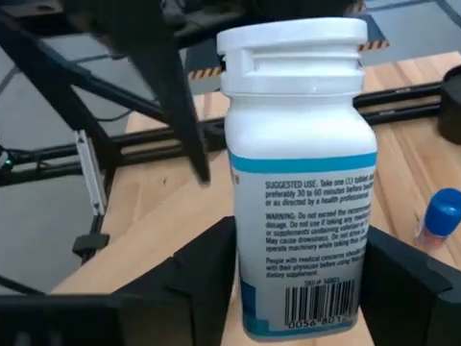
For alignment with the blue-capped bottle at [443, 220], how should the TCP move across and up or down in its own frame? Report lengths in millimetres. Move 208 millimetres to the right and 129 millimetres down.
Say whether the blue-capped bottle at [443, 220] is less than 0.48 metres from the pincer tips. Yep
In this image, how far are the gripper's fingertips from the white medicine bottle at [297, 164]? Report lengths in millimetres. Distance is 41 millimetres.
